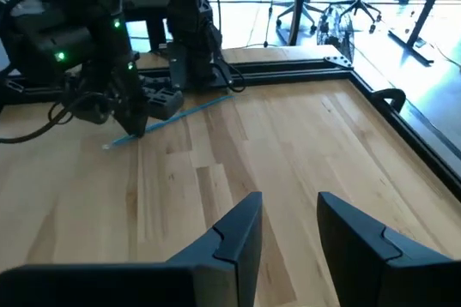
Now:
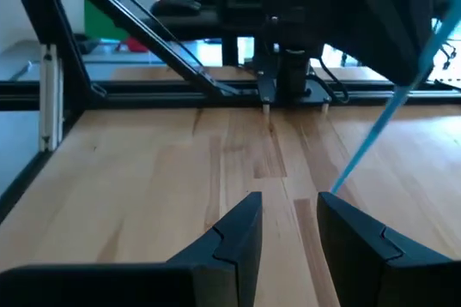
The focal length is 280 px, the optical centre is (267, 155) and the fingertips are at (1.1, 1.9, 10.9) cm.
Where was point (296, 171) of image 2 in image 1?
[202, 151]
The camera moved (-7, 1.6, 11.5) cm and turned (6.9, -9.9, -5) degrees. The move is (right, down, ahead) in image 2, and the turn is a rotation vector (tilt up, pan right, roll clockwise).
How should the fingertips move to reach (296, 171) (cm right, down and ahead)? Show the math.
In image 1: (202, 151)
Lens distortion: small
With the camera's turn undone = (202, 151) rotated by (-6.9, 9.9, 5) degrees = (250, 181)
Parallax in x = 250 - 296 = -46 px
Pixels from centre = 250 - 267 = -17 px
Depth = (focal length · move right - pixels from centre · move ahead) / parallax = (280 · (-7) - (-17) · 11.5) / (-46) = (-1960 - (-195.5)) / (-46) = -1764.5 / (-46) = 38.4 cm
Right of the camera = (x - centre x) · depth / focal length = (296 - 267) · 38.4 / 280 = 4.0 cm
Down from the camera = (y - centre y) · depth / focal length = (171 - 155) · 38.4 / 280 = 2.2 cm
From the fingertips = (right, down, depth) - fingertips = (4.0, 2.2, 38.4) - (1.1, 1.9, 10.9) = (2.9, 0.3, 27.5) cm
Between the fingers? no
